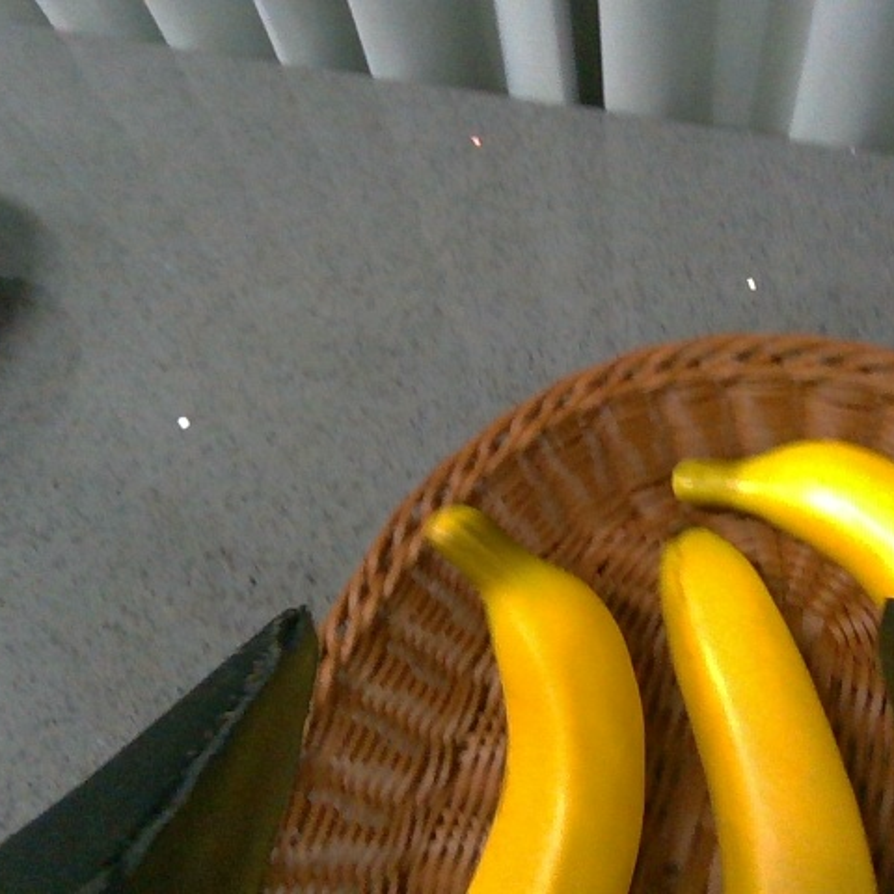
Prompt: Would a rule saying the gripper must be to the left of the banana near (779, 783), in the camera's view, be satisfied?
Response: yes

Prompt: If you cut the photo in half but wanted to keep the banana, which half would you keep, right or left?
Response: right

